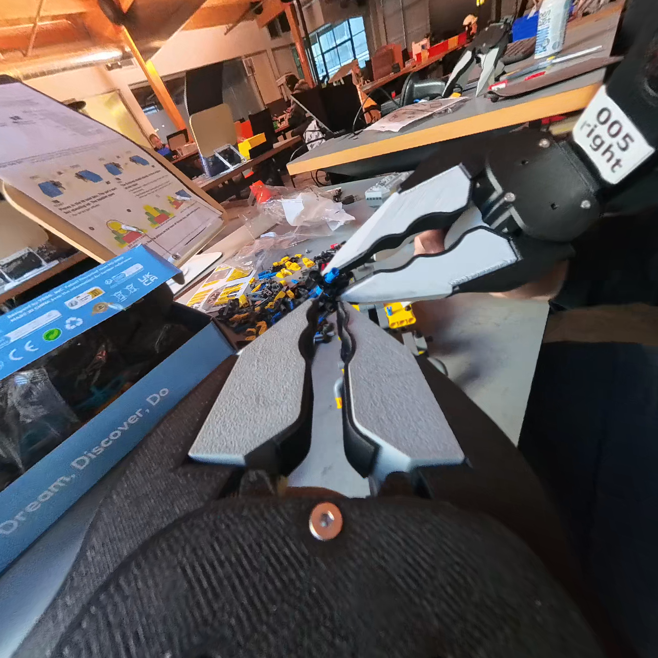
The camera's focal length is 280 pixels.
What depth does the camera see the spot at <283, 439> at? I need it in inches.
2.7 in

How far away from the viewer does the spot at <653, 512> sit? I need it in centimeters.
20.3 cm

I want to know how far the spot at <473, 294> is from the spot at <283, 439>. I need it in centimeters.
28.4 cm

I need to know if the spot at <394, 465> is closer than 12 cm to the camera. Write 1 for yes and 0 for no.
1

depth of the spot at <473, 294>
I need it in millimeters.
291 mm

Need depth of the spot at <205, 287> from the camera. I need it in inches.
21.7 in

